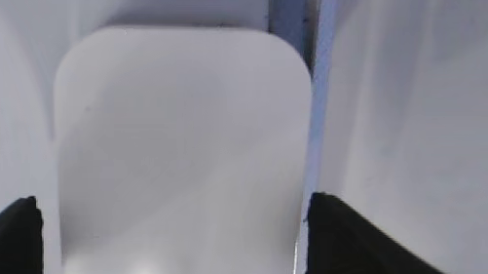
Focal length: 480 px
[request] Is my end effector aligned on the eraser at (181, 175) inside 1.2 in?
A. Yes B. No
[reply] A
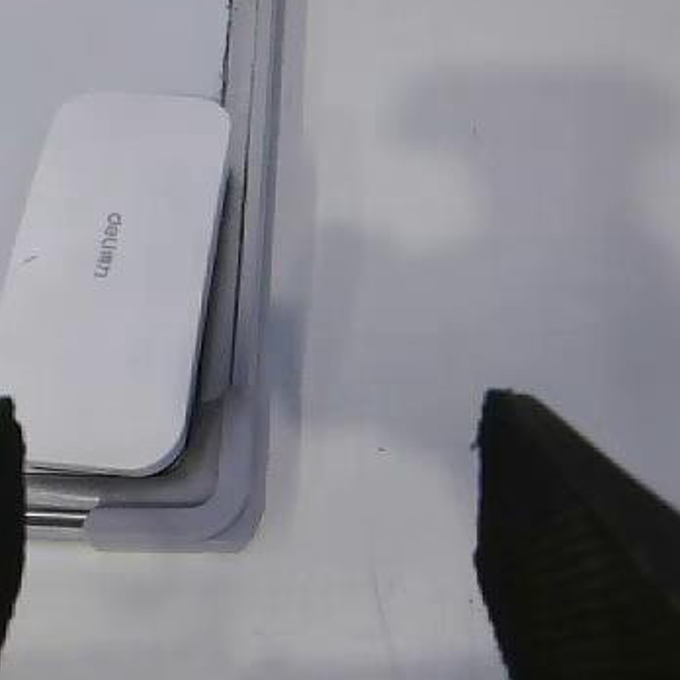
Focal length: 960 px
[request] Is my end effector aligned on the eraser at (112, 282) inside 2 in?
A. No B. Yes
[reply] A
